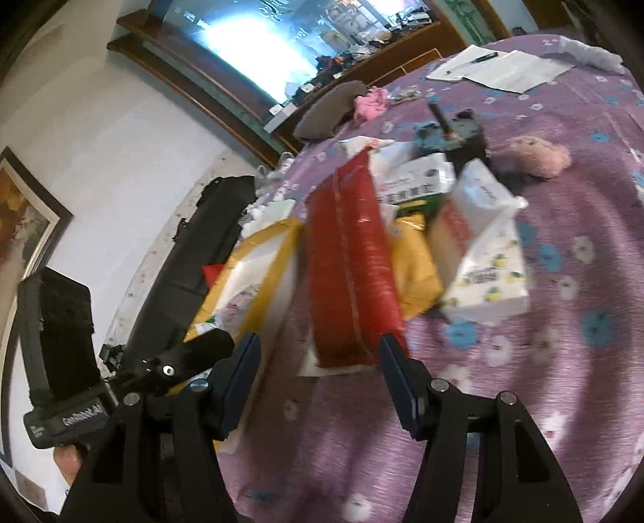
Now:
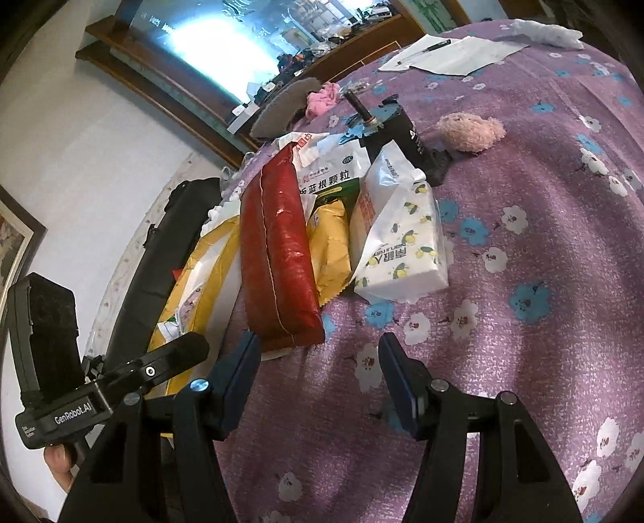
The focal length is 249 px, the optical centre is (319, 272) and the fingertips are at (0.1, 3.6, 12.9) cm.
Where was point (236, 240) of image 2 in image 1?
[291, 243]
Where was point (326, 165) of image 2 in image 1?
[407, 176]
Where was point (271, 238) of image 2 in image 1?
[349, 248]
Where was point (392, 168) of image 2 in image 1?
[486, 190]
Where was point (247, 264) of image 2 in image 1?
[317, 272]
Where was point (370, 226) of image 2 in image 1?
[467, 247]
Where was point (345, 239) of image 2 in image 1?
[430, 256]
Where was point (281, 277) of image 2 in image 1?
[361, 291]
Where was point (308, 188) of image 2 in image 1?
[385, 197]
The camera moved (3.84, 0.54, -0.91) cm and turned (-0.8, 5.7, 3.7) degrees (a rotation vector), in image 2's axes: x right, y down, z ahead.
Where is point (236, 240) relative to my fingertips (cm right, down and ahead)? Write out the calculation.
Match in image 1: (291, 243)
Lens distortion: too large to triangulate
Estimated depth ≈ 29.7 cm
Right of the camera ≈ -10.3 cm
Down from the camera ≈ -4.0 cm
Offset = (right, down, depth) − fingertips = (-10.3, -4.0, 29.7) − (0.1, 3.6, 12.9) = (-10.4, -7.6, 16.8) cm
Is that point where the fingertips would close? no
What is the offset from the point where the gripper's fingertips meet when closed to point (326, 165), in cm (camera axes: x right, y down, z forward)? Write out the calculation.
Match in image 1: (407, 176)
Lens distortion: too large to triangulate
Estimated depth ≈ 18.4 cm
Right of the camera ≈ 0.6 cm
Down from the camera ≈ -8.4 cm
Offset = (right, down, depth) − fingertips = (0.6, -8.4, 18.4) − (0.1, 3.6, 12.9) = (0.5, -12.0, 5.5) cm
Is that point where the fingertips would close? no
